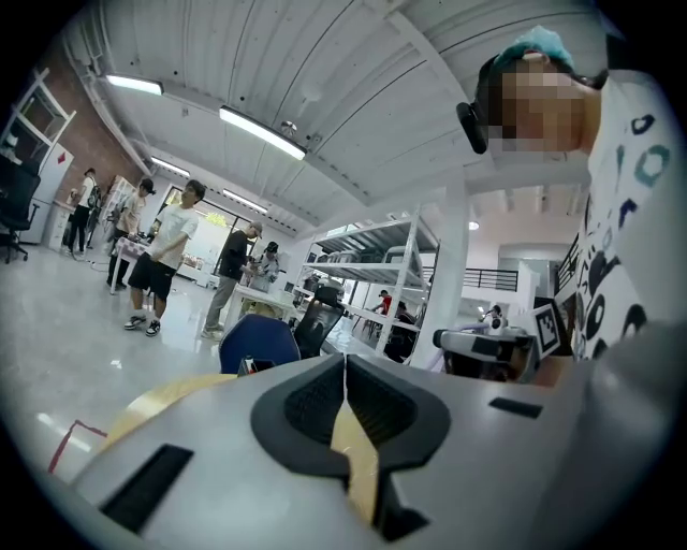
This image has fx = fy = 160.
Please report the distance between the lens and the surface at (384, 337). approximately 1.120 meters
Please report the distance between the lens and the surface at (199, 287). approximately 3.981 meters
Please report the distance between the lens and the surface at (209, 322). approximately 1.745 meters
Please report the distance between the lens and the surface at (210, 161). approximately 2.622 meters
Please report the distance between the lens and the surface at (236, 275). approximately 1.962 meters
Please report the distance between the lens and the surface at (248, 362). approximately 0.330 meters
